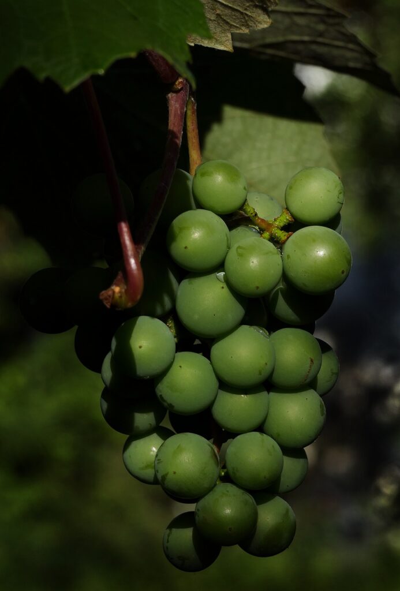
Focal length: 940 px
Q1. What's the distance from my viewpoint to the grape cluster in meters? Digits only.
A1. 0.218

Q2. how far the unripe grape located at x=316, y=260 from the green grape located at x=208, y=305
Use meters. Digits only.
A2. 0.026

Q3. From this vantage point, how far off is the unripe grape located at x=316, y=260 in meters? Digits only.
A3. 0.209

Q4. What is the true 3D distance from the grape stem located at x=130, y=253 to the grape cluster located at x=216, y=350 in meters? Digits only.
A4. 0.044

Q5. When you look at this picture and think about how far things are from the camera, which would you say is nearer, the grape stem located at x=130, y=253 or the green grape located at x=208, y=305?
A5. grape stem

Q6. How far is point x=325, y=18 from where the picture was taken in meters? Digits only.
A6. 0.271

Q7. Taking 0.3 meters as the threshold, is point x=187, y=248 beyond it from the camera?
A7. No.

